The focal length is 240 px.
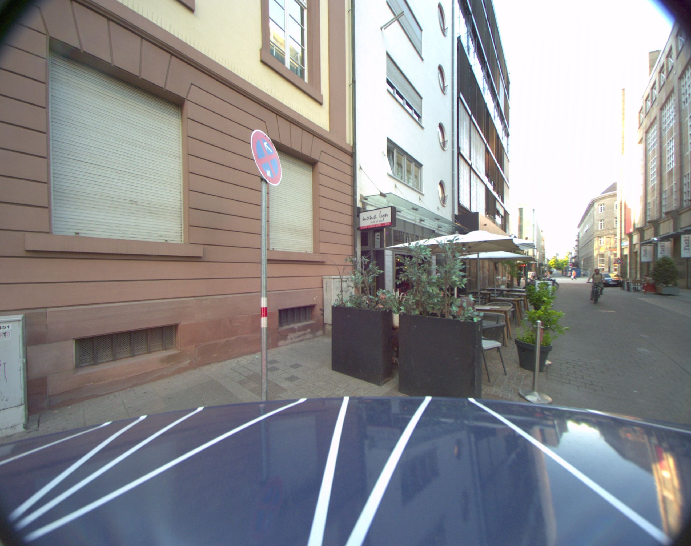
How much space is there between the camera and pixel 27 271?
8.29 feet

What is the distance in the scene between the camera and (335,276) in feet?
20.0

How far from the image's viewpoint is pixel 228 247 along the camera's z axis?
406 cm

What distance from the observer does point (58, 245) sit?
2.84 m

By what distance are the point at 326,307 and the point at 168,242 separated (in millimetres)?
3190

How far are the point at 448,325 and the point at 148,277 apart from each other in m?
3.87

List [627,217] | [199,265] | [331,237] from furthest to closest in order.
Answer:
[627,217], [331,237], [199,265]

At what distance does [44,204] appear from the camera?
2.75 metres

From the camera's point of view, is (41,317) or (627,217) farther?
(627,217)

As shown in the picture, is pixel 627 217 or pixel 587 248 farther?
pixel 587 248

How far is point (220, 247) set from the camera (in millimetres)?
4000

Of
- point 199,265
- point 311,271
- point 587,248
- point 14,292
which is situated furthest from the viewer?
point 587,248

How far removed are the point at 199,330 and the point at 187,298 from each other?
1.65 feet

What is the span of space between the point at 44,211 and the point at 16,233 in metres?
0.41

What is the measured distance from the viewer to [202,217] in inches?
149

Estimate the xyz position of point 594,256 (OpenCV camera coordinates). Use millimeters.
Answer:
(60517, -4624, 59410)

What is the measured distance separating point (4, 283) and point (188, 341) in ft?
6.00

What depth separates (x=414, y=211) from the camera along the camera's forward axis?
788 centimetres

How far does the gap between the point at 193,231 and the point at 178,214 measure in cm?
33

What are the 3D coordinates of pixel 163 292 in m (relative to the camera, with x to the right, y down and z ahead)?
(-2.58, 0.23, 3.42)

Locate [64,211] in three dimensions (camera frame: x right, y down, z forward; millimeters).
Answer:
(-3337, -755, 2869)

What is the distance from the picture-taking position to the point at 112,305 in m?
3.02

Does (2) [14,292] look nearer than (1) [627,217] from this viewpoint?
Yes
